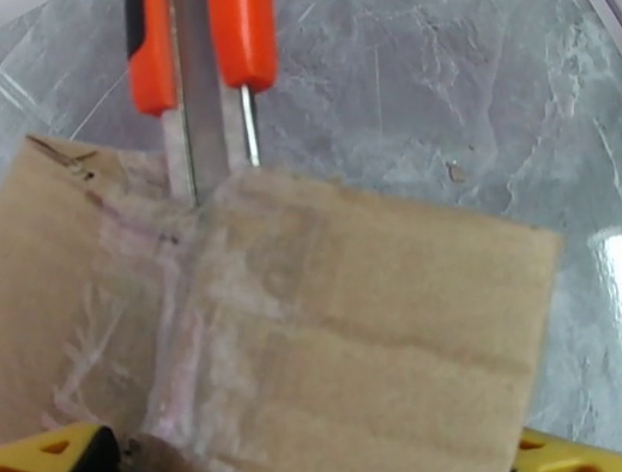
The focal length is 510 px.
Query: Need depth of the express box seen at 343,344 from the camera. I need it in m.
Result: 0.073
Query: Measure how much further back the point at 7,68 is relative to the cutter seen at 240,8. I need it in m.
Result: 0.333
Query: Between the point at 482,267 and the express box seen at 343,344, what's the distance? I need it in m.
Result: 0.023
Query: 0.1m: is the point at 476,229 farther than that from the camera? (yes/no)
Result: No.
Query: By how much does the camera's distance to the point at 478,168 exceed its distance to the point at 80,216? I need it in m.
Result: 0.154
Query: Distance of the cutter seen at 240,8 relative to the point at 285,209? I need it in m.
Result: 0.037
